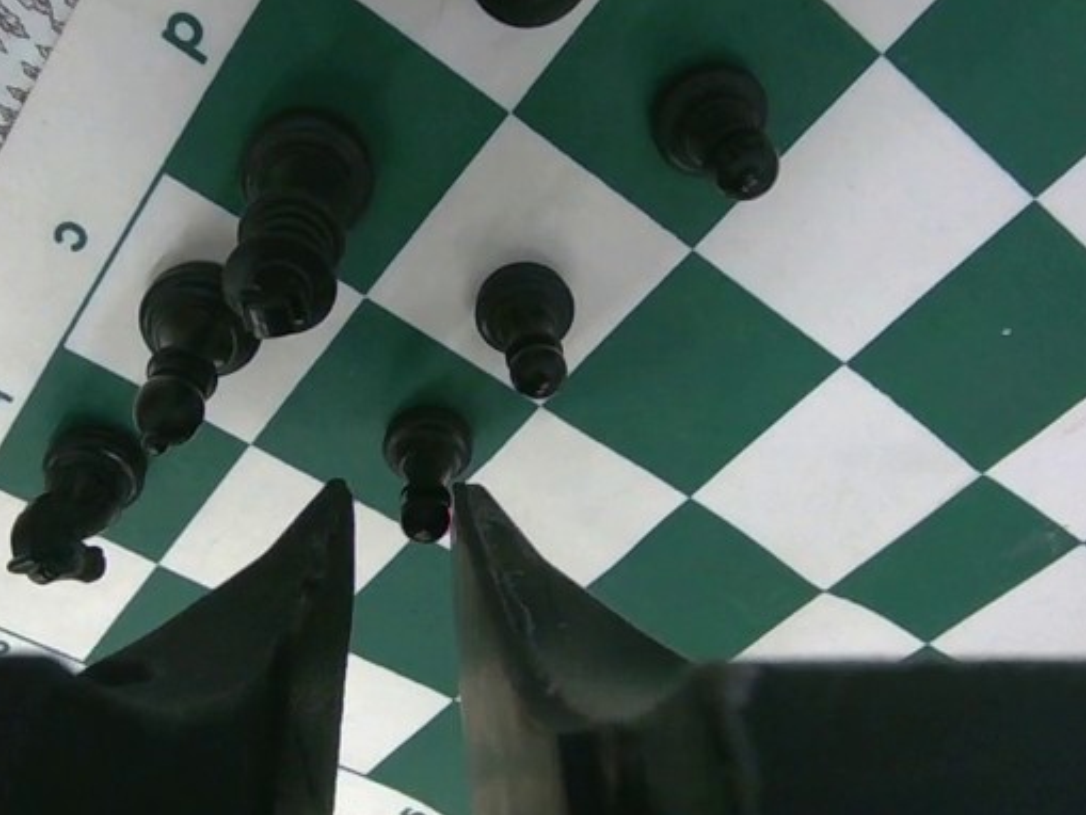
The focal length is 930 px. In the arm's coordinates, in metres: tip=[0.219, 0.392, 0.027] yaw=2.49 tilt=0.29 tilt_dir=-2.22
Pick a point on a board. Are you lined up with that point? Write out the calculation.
Board: at (988, 321)
Where the gripper would land: (405, 486)
Error right in the picture ~ 0.098 m
Error up in the picture ~ 0.022 m
Picture right, in the arm's axes = (cos(yaw), sin(yaw)) = (cos(2.49), sin(2.49)) = (-0.795, 0.606)
Picture up, in the arm's axes = (-sin(yaw), cos(yaw)) = (-0.606, -0.795)
Move = error right * picture right + error up * picture up = 0.098 * (-0.795, 0.606) + 0.022 * (-0.606, -0.795) = (-0.091, 0.042) m
Target = tip + move = (0.219, 0.392) + (-0.091, 0.042) = (0.128, 0.434) m
Length of the move = sqrt((-0.091)**2 + 0.042**2) = 0.100 m
Lined up (within 0.02 m)? 0.100 >= 0.02, so no
